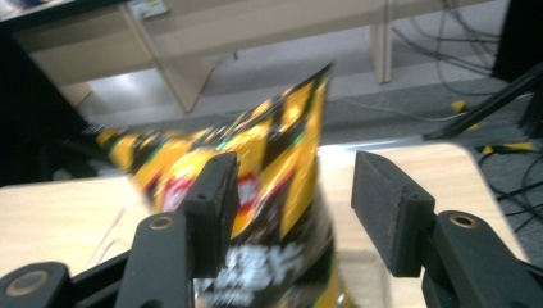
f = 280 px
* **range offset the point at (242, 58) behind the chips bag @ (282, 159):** 192.3 cm
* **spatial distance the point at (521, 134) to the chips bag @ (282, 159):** 132.3 cm
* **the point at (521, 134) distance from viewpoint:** 106.7 cm
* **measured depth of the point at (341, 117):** 139.5 cm
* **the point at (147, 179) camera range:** 17.0 cm
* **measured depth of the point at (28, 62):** 102.8 cm
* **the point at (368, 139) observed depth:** 125.9 cm
